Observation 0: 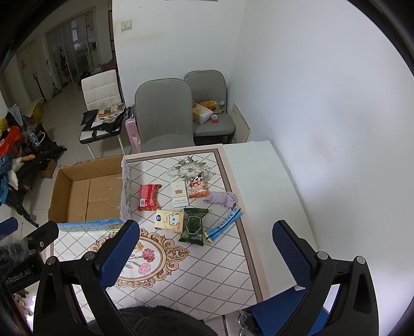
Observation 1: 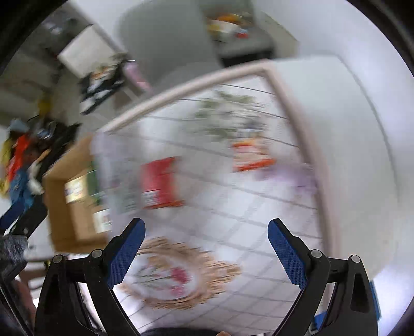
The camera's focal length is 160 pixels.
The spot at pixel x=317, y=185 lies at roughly 11.0 in from the camera.
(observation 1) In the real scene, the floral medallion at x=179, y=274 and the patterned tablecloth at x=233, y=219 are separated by 7.3 in, point to point.
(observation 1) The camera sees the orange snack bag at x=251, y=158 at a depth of 11.0 in.
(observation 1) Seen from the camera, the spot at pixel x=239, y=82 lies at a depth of 13.3 in.
